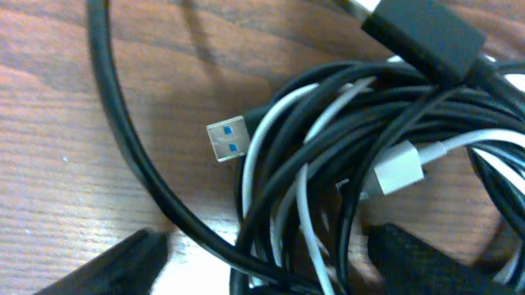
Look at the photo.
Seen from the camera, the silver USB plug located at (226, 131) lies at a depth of 3 inches.
